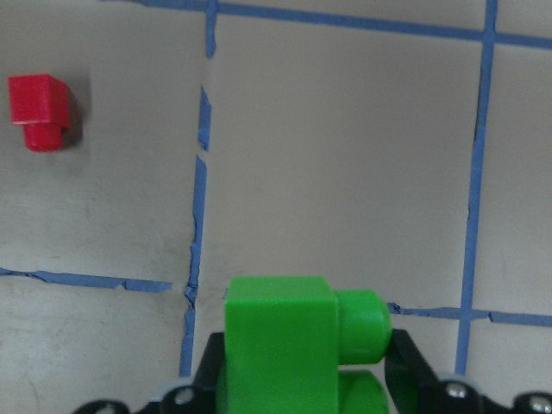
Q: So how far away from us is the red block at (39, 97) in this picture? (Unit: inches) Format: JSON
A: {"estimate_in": 12.0}
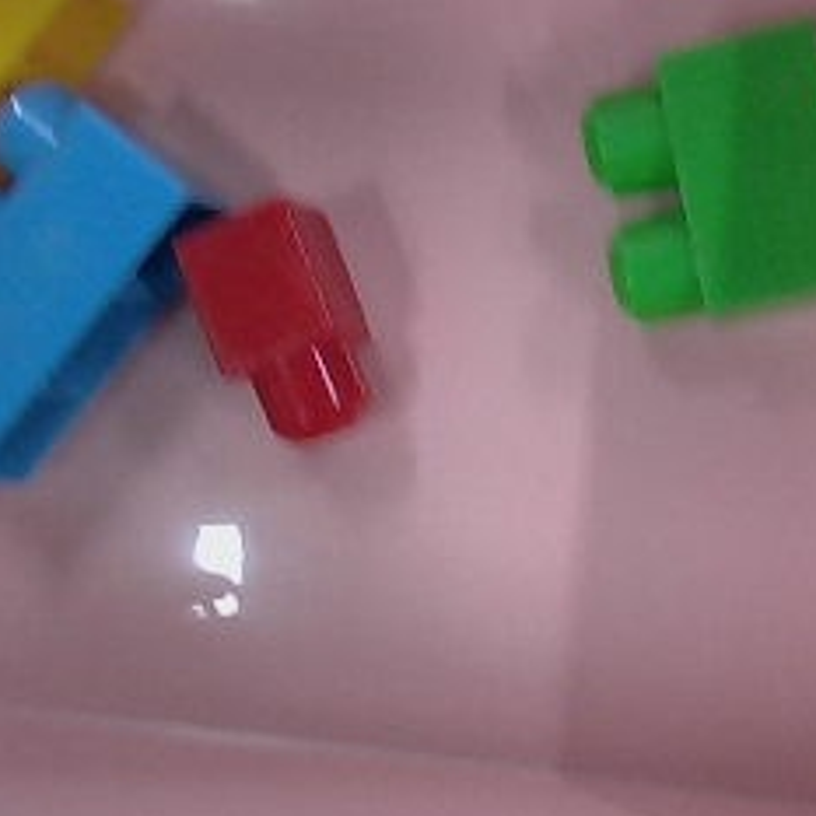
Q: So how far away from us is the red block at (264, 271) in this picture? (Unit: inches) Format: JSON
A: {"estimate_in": 15.4}
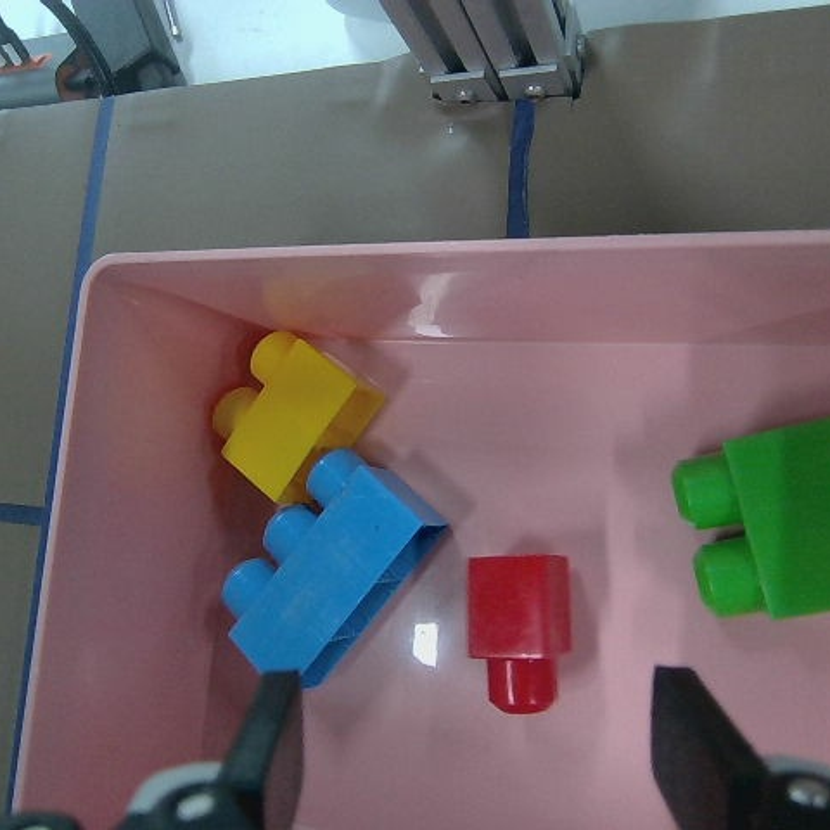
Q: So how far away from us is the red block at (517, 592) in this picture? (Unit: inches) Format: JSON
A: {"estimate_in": 11.8}
